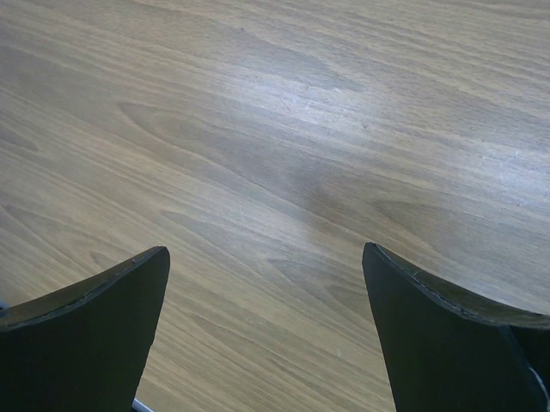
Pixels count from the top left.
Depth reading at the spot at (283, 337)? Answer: approx. 0.249 meters
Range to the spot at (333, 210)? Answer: approx. 0.225 meters
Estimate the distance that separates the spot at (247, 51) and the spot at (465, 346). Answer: approx. 0.221 meters
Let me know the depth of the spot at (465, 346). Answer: approx. 0.068 meters
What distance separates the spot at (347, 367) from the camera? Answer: approx. 0.234 meters
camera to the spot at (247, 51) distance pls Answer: approx. 0.232 meters
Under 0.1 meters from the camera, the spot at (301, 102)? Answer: no
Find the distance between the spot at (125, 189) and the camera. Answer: approx. 0.283 meters
